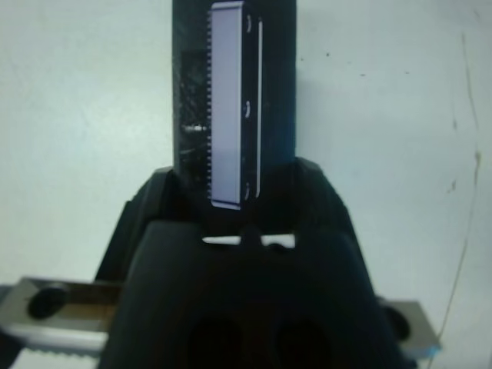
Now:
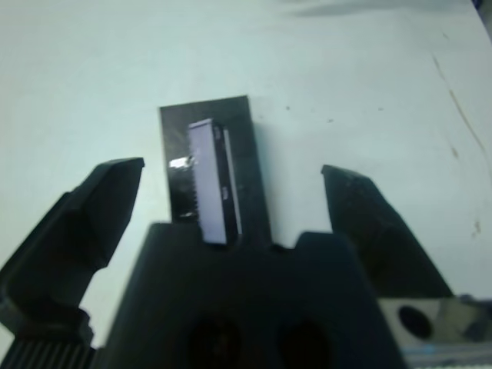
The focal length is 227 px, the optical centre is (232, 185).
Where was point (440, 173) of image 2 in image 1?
[438, 138]
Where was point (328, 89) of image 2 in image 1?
[368, 43]
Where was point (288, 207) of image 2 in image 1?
[311, 149]
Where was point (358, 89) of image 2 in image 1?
[394, 49]
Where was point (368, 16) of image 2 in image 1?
out of view
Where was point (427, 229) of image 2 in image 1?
[415, 182]
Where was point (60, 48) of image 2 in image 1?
out of view
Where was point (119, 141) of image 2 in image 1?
[158, 62]
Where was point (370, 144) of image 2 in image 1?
[391, 103]
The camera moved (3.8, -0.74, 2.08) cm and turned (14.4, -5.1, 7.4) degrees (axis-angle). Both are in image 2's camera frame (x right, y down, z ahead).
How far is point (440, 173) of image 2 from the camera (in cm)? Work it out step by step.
Match in image 1: (438, 138)
Lens distortion: small
Corrected for the turn = (438, 138) rotated by (-14.4, 5.1, -7.4) degrees = (465, 165)
Shift in x = 465 - 440 = 25 px
Pixels from centre = 465 - 232 = 233 px
Depth = (focal length * move right - pixels from centre * move ahead) / shift = (227 * 3.8 - 233 * 2.08) / 25 = (862.6 - 484.64) / 25 = 377.96 / 25 = 15.1 cm
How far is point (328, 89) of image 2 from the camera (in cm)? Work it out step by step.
Match in image 1: (368, 43)
Lens distortion: small
Corrected for the turn = (368, 43) rotated by (-14.4, 5.1, -7.4) degrees = (363, 92)
Shift in x = 363 - 328 = 35 px
Pixels from centre = 363 - 232 = 131 px
Depth = (focal length * move right - pixels from centre * move ahead) / shift = (227 * 3.8 - 131 * 2.08) / 35 = (862.6 - 272.48) / 35 = 590.12 / 35 = 16.9 cm
